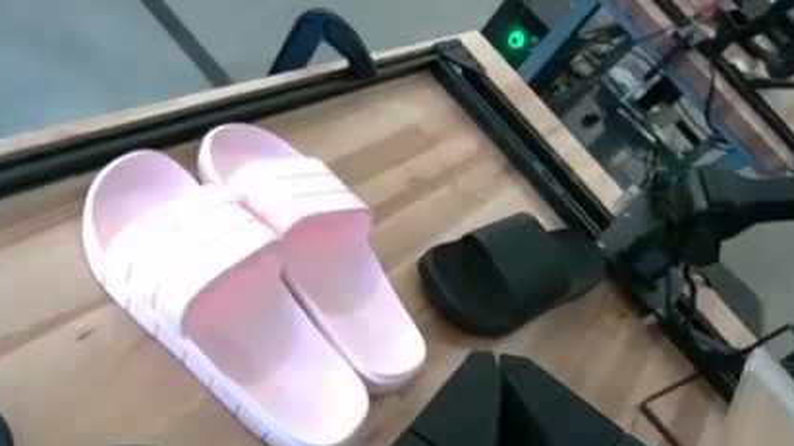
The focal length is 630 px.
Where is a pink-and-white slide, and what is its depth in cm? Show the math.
Pixel: (182, 253)
Endpoints: (99, 176), (358, 423)
Span in pixels = √((358 - 99)² + (423 - 176)²) = 358 px
Real span ≈ 24.1 cm
Depth = focal length · real span / span in pixels = 630 · 24.1 / 358 = 42.4 cm
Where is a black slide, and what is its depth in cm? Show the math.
Pixel: (516, 269)
Endpoints: (492, 222), (532, 318)
Span in pixels = √((532 - 492)² + (318 - 222)²) = 104 px
Real span ≈ 9.9 cm
Depth = focal length · real span / span in pixels = 630 · 9.9 / 104 = 60.0 cm
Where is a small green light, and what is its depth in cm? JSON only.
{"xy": [516, 37], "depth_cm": 228.0}
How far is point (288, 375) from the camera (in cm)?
42.2
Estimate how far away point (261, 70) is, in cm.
203.0
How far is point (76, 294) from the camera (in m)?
0.393
